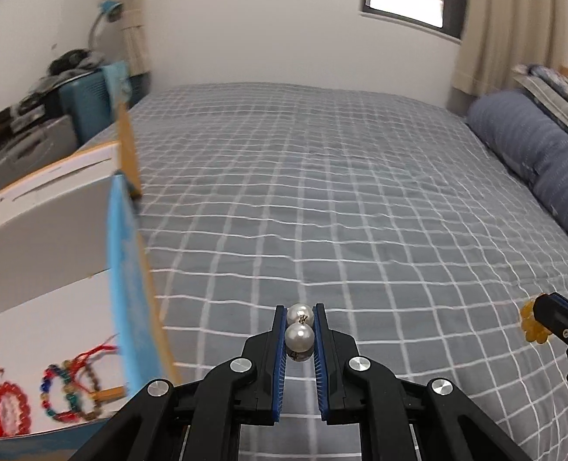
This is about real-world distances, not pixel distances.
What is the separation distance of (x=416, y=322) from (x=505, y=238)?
31.3 cm

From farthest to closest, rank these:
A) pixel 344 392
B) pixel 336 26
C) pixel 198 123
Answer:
pixel 336 26
pixel 198 123
pixel 344 392

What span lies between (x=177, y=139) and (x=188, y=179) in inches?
10.88

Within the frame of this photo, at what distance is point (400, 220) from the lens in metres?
0.400

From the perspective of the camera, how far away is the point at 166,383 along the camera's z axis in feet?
0.214

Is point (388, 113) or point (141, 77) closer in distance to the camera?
point (388, 113)

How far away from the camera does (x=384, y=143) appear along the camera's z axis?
0.714 meters

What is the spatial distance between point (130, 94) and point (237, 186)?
93.9cm

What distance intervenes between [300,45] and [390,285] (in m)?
1.112

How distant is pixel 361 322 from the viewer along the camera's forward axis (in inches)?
9.92

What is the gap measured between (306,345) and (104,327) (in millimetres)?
245

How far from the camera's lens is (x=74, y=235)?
0.781 feet

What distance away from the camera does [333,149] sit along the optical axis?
638 millimetres

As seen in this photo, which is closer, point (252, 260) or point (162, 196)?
point (252, 260)

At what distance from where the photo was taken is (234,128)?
75.4cm

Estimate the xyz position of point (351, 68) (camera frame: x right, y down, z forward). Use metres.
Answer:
(0.287, -0.733, 1.010)

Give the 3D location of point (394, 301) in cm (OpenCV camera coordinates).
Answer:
(12.2, 7.8, 26.9)

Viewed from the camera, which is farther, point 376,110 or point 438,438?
point 376,110

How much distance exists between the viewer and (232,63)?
1.031m

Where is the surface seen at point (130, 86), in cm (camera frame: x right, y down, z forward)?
(-70.6, -67.2, 94.7)

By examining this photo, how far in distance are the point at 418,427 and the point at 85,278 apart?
1.208 ft

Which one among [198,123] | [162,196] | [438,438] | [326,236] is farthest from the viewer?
[198,123]

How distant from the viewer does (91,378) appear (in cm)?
17.9
